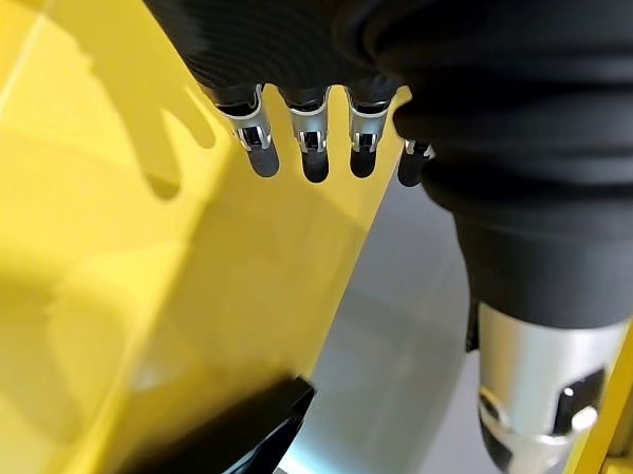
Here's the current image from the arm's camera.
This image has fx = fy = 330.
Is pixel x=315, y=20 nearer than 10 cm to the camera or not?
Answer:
yes
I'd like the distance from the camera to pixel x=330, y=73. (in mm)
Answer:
93 mm
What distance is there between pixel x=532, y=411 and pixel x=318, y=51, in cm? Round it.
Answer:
9 cm
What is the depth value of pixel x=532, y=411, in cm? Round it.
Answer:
6 cm
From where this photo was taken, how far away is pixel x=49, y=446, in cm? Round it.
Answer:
19 cm
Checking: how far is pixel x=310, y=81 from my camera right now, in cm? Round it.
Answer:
10 cm
